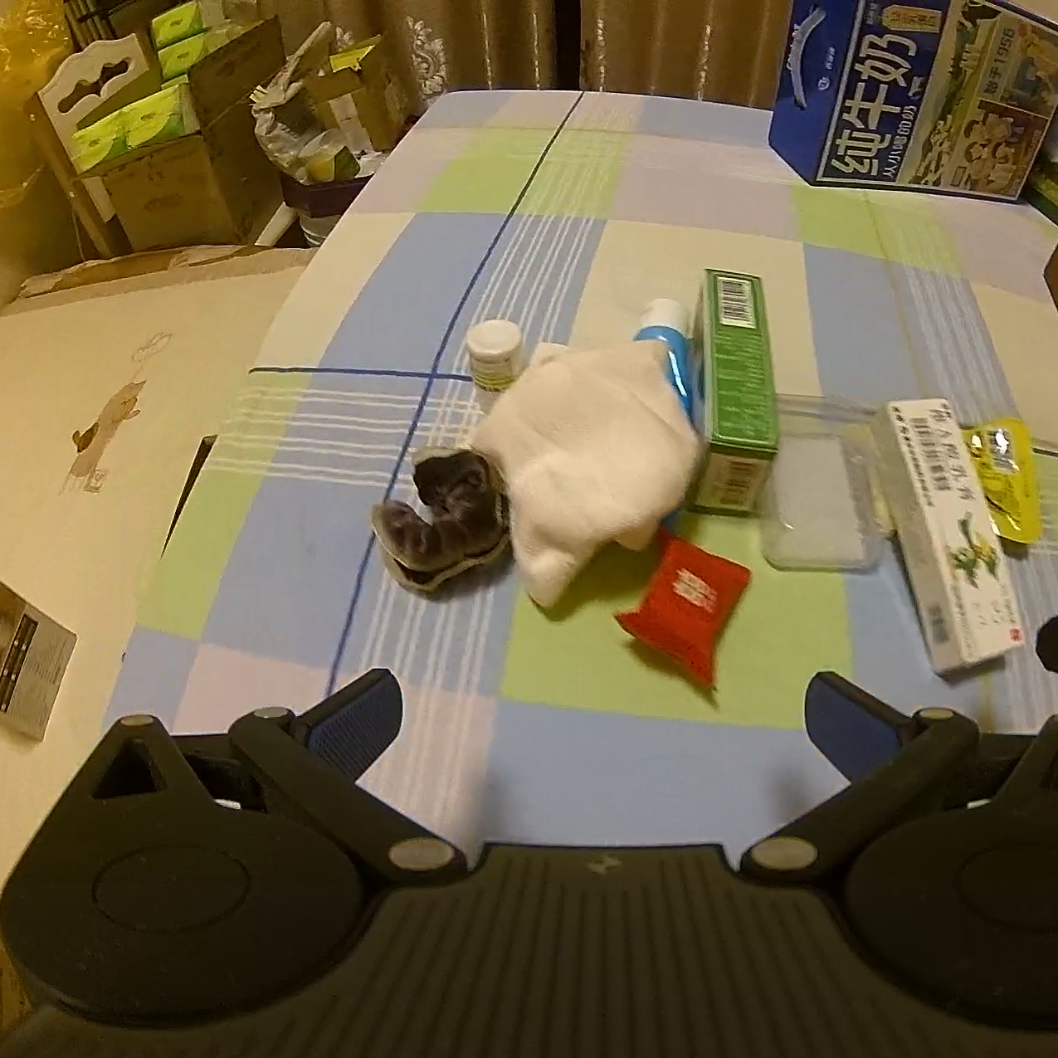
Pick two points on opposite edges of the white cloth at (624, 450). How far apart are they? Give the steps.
Real size ≈ 7.7 cm
Edges: (509, 494), (690, 425)
Size in pixels = √((690 − 509)² + (494 − 425)²) = 194 px
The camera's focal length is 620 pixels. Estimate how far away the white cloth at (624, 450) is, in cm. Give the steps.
Depth = focal length × real size / size in pixels = 620 × 7.7 / 194 = 24.6 cm
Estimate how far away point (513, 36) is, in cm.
113.2
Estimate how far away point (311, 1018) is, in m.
0.035
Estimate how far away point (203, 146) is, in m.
0.724
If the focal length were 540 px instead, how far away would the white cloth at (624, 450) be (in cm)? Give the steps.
Depth = focal length × real size / size in pixels = 540 × 7.7 / 194 = 21.4 cm
